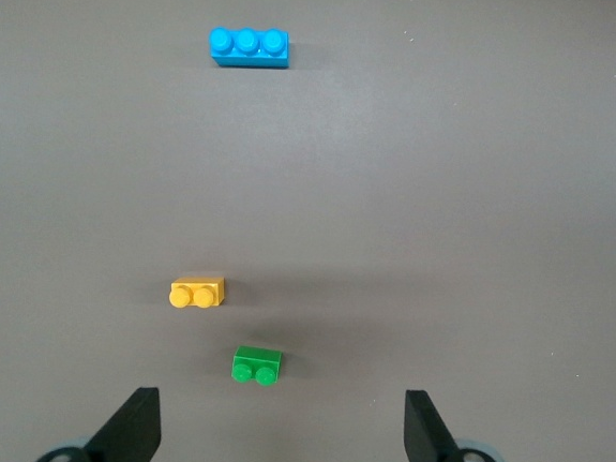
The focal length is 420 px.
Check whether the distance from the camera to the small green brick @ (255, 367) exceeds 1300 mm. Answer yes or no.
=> no
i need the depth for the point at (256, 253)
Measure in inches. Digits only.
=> 22.8
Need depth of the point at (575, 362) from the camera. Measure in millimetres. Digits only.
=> 595
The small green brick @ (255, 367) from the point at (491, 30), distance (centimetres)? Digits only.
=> 53.9
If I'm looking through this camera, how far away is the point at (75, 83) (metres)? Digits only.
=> 0.552
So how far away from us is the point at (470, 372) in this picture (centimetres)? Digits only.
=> 59.8
